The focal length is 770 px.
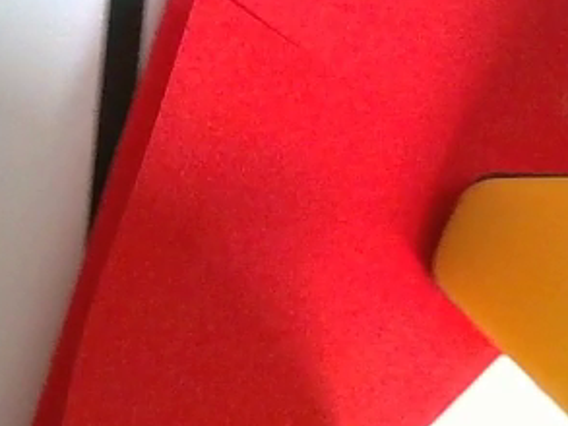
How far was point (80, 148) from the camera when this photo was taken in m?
0.08

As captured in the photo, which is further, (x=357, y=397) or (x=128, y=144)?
(x=357, y=397)

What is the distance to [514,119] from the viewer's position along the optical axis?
110 millimetres

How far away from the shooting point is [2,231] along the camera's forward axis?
73 millimetres

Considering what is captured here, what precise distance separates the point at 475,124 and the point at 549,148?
18 mm

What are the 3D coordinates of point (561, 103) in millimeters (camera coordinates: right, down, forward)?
(43, -17, 116)

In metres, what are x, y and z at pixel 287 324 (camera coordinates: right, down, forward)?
(0.001, 0.013, 0.092)

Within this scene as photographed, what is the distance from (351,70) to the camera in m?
0.09

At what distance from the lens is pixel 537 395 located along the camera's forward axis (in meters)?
0.12

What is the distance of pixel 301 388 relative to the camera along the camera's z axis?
95 millimetres

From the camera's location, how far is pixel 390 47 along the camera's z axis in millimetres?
94

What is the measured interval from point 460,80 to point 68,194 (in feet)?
0.18

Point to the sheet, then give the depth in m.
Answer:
(406,64), 0.096 m

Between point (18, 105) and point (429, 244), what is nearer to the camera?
point (18, 105)

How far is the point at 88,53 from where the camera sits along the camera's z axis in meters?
0.07

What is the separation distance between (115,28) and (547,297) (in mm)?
56
